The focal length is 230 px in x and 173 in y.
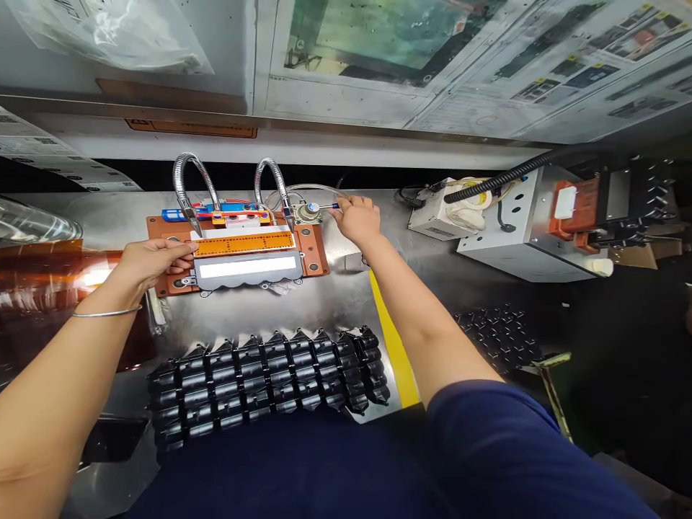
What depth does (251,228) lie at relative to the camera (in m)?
0.384

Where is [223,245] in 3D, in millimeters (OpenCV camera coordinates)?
(-204, -31, 351)

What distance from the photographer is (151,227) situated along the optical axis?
1.233 ft

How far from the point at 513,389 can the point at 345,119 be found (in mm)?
426

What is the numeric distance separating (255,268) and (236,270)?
0.102 ft

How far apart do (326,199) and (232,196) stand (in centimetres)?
22.2

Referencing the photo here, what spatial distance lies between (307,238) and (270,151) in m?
0.203

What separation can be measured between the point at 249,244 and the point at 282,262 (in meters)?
0.071

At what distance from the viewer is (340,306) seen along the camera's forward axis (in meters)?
0.542

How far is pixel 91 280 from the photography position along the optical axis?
12.02 inches

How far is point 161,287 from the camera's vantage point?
37.2cm

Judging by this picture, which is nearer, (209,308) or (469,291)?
(209,308)

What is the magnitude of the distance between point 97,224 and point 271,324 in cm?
43.6

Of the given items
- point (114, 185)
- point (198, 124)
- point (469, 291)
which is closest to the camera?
point (198, 124)

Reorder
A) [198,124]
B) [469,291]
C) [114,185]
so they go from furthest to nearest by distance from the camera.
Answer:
[469,291], [114,185], [198,124]

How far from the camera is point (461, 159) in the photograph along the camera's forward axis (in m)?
0.588

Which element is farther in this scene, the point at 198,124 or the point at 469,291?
the point at 469,291

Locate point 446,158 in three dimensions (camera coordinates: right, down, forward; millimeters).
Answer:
(230, -312, 562)

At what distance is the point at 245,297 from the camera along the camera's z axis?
1.649 feet

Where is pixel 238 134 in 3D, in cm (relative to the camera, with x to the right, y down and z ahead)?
(-14.8, -22.8, 28.8)

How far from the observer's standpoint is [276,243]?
1.278 feet

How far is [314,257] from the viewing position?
440mm
